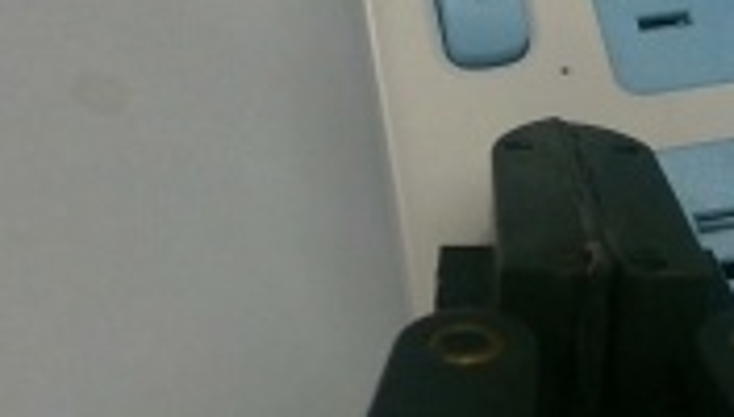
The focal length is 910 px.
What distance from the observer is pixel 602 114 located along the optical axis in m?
0.116

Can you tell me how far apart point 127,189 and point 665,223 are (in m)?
0.094

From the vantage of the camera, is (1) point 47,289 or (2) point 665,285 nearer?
(2) point 665,285

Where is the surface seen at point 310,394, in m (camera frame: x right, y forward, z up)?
(-0.008, 0.136, -0.027)

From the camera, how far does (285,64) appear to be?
0.154 m

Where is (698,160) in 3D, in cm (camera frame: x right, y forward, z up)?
(4.3, 11.3, 0.6)

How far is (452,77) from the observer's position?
11.9 cm

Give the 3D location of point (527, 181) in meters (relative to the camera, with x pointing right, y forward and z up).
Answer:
(0.016, 0.087, 0.003)

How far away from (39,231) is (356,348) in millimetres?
52

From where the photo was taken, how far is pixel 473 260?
0.287ft

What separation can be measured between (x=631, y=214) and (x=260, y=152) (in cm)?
8.1

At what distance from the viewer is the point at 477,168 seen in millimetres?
115

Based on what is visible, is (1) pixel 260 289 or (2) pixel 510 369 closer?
(2) pixel 510 369

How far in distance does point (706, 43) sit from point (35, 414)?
108 millimetres

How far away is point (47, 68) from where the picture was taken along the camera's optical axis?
0.512ft

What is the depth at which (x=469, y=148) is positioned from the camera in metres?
0.116

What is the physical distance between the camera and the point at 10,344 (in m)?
0.141

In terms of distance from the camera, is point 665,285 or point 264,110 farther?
point 264,110

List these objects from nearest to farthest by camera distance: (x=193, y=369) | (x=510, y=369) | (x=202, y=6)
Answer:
(x=510, y=369) < (x=193, y=369) < (x=202, y=6)

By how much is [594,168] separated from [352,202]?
63 millimetres

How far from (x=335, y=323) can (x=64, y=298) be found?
0.133 ft

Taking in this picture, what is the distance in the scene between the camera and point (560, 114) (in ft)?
0.382

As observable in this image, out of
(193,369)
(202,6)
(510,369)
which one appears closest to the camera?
(510,369)
